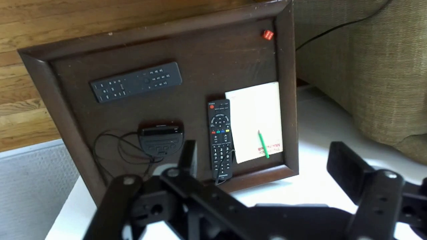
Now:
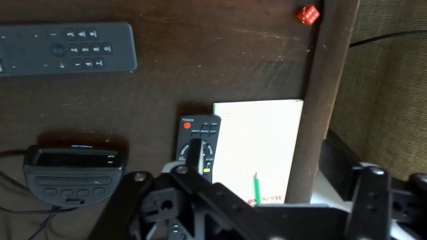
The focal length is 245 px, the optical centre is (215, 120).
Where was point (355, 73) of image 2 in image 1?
[337, 51]
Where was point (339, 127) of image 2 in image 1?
[335, 94]
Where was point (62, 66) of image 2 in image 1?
[149, 87]
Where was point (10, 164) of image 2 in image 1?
[128, 140]
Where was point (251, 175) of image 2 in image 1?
[256, 131]
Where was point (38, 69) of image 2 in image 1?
[139, 90]
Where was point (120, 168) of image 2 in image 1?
[181, 133]
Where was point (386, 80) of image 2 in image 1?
[351, 54]
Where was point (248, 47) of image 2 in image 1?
[238, 58]
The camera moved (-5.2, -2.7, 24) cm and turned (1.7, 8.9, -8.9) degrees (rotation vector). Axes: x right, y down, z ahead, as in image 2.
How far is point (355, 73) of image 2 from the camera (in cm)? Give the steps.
In image 1: (337, 51)
Lens distortion: small
With the camera's turn undone = (337, 51) rotated by (-1.7, -8.9, 8.9) degrees = (300, 78)
Disparity in x = 300 - 355 = -55 px
Pixels from centre = 300 - 215 = 85 px
Depth = (focal length * move right - pixels from centre * move ahead) / disparity = (245 * (-5.2) - 85 * 24) / (-55) = (-1274 - 2040) / (-55) = -3314 / (-55) = 60.3 cm
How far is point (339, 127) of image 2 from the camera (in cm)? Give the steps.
In image 1: (335, 94)
Lens distortion: small
With the camera's turn undone = (335, 94) rotated by (-1.7, -8.9, 8.9) degrees = (293, 118)
Disparity in x = 293 - 339 = -46 px
Pixels from centre = 293 - 215 = 78 px
Depth = (focal length * move right - pixels from centre * move ahead) / disparity = (245 * (-5.2) - 78 * 24) / (-46) = (-1274 - 1872) / (-46) = -3146 / (-46) = 68.4 cm
